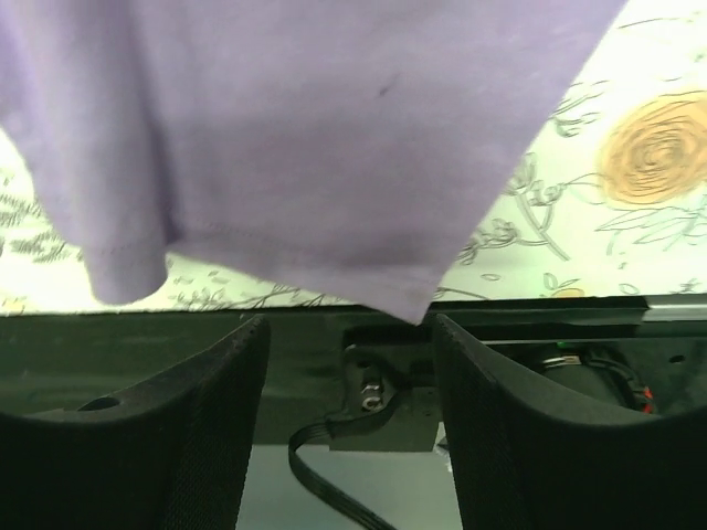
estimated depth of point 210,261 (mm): 165
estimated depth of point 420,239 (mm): 156
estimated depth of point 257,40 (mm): 114
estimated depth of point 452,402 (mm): 120
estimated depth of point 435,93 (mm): 122
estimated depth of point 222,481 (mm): 99
